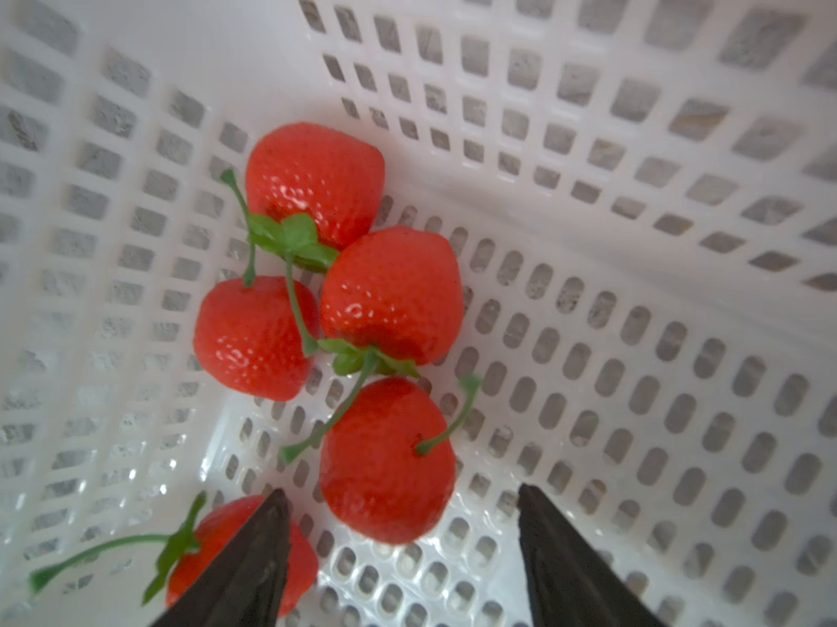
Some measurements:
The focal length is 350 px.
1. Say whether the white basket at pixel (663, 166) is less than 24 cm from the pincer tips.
yep
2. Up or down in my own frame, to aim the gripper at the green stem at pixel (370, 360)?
up
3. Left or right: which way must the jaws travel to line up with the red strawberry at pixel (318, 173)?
left
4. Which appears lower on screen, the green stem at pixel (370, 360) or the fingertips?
the fingertips
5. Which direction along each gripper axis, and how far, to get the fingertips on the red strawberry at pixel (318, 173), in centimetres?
left by 2.6 cm / up by 7.6 cm / forward by 4.0 cm
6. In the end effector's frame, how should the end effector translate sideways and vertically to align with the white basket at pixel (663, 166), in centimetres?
right by 5.6 cm / up by 7.9 cm
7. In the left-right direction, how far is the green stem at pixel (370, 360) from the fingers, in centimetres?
left by 1.1 cm
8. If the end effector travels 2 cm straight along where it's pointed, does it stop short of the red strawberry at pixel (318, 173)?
yep
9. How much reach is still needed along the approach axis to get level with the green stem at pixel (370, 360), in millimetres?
15 mm
